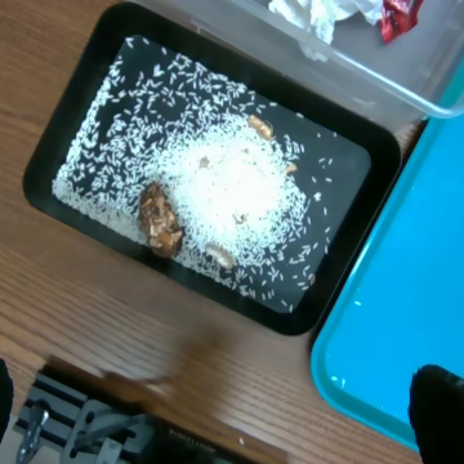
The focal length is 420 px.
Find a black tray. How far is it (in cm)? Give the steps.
Pixel: (126, 21)
Opposite edges: (63, 95), (362, 244)
Apparent size = √((362 - 63)² + (244 - 95)²) = 334 px
Physical size ≈ 28.5 cm
Distance = focal length · physical size / apparent size = 420 · 28.5 / 334 = 35.8 cm
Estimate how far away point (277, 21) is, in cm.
27.0
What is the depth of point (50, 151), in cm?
36.7
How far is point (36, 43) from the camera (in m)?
0.38
